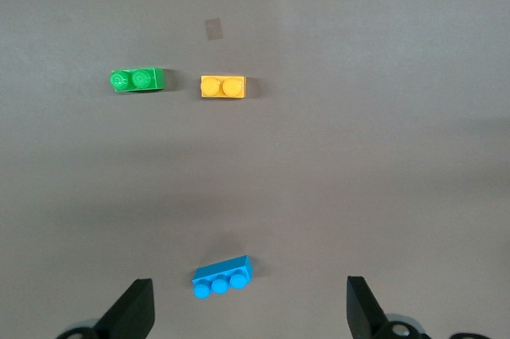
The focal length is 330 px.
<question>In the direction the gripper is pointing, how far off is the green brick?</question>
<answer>30.6 cm</answer>
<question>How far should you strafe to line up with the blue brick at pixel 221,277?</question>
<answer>Left by 7.6 cm</answer>
